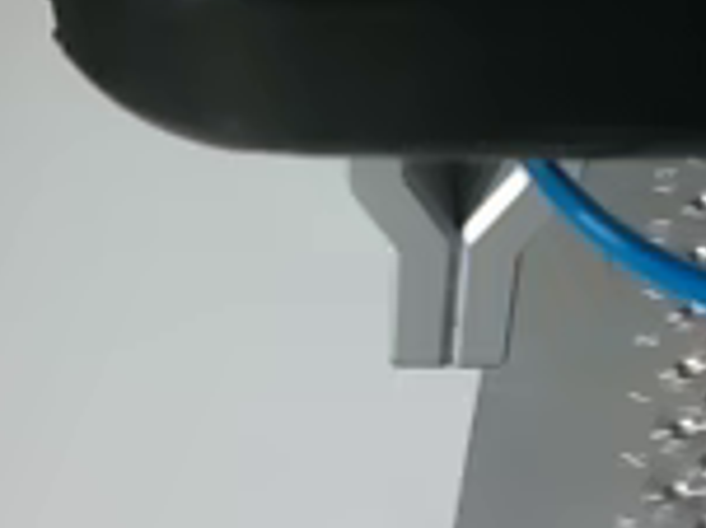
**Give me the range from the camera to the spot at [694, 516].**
39.4 cm

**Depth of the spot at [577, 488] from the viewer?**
40.7 cm

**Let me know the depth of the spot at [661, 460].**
40.5 cm

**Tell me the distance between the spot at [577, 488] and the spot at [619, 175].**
11.3 cm

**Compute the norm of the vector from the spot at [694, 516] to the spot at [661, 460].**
1.9 cm

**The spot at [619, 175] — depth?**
46.6 cm

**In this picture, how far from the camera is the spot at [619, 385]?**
42.2 cm

